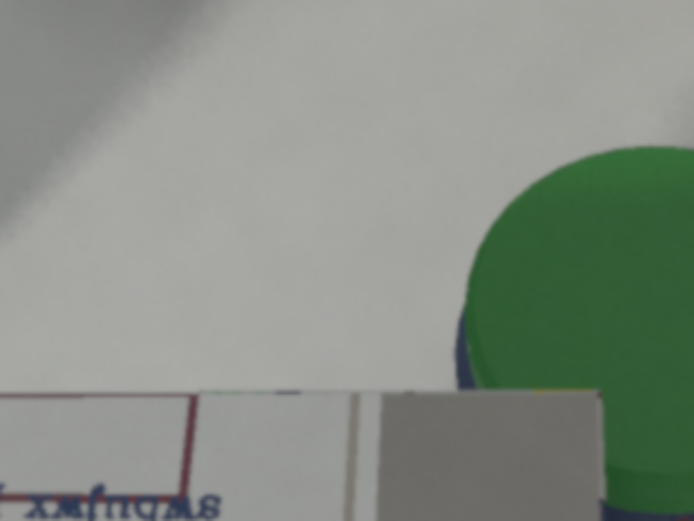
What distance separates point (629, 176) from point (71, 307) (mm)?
approximately 205 millimetres

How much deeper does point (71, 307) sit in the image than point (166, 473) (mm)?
approximately 225 millimetres

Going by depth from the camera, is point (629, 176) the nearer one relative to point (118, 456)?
no

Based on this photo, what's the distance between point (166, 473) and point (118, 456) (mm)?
approximately 8 millimetres

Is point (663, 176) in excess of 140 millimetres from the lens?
yes

